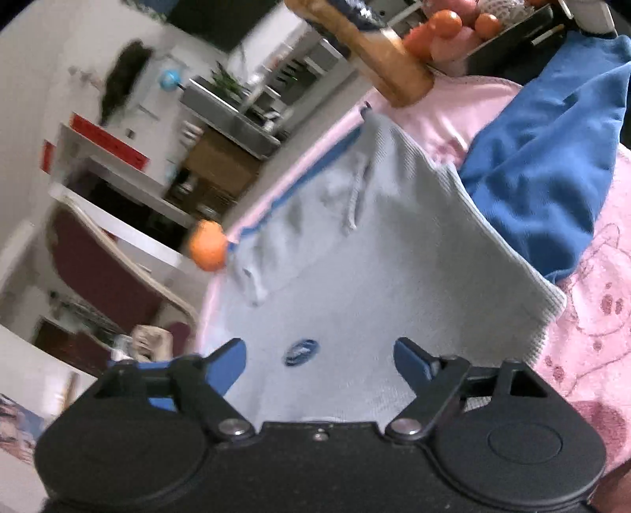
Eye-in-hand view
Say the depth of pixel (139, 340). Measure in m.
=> It's about 0.561m away.
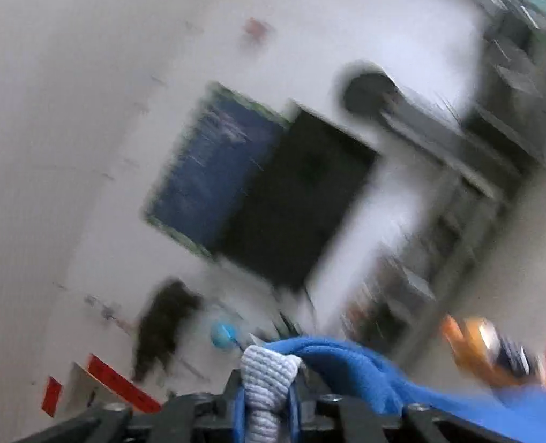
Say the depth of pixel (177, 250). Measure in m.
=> It's about 2.788m away.
